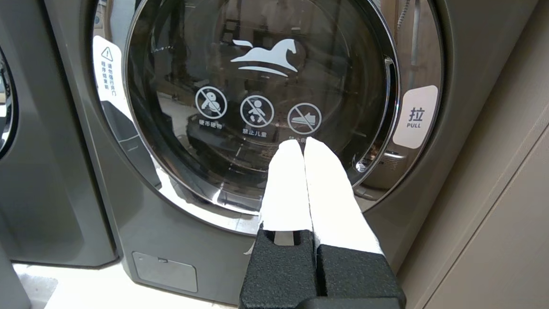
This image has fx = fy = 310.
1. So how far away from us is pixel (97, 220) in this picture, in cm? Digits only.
75.4
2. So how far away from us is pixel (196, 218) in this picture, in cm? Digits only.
61.6
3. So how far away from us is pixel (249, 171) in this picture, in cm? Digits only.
55.0
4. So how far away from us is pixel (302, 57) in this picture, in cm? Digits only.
44.4
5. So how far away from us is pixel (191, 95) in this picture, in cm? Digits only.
49.1
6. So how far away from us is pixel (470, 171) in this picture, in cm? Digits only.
52.4
